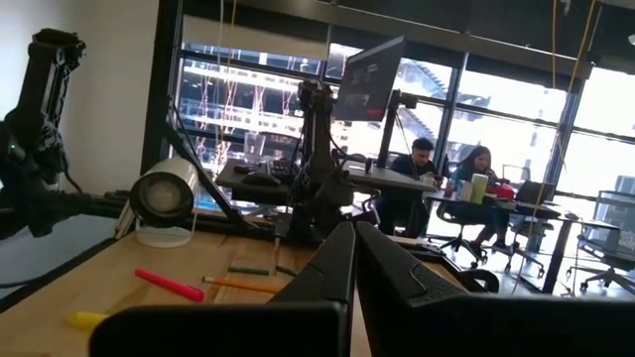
Prompt: Compare pixel column 99, row 59 with pixel column 545, row 103: which one is closer to the camera?
Response: pixel column 99, row 59

Prompt: Need depth of pixel column 493, row 93 from the camera. Give it in metres. A rough figure will do.
Response: 3.6

Prompt: 4 meters: is pixel column 516, row 281 farther than that from the camera?
Response: no

Prompt: How far is pixel column 493, row 93 away from pixel column 251, row 49? Give it in metres. A rough figure will do.
Response: 2.7

Prompt: Can you tell how far pixel column 251, row 49 is from the camera? Give it in metres. A rough figure will do.
Response: 3.4

Prompt: Are the camera and pixel column 403, row 279 separated by more than 0.03 meters?
Response: yes

Prompt: Pixel column 234, row 65 and pixel column 99, row 59: distance? Give it in metres. A rough figure will do.
Response: 1.2

